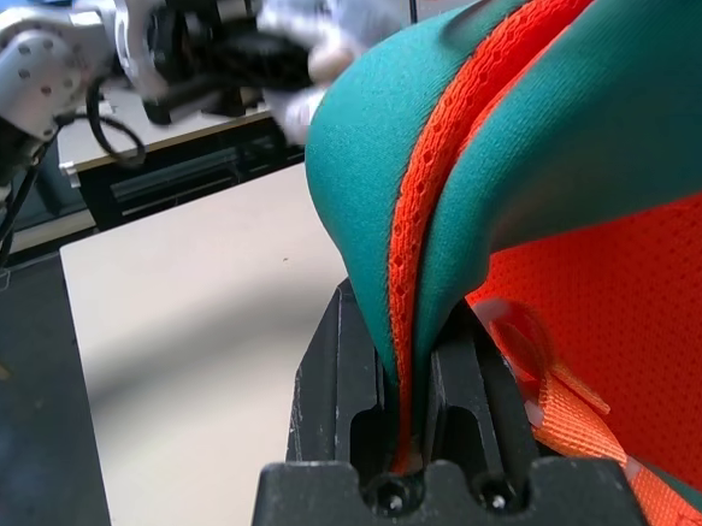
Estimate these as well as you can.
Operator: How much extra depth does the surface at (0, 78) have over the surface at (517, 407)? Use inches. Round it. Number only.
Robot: 8
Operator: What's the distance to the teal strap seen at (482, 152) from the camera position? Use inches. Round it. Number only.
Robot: 3
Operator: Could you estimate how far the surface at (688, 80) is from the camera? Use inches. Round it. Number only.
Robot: 3
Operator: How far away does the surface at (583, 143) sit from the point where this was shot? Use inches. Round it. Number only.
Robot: 3
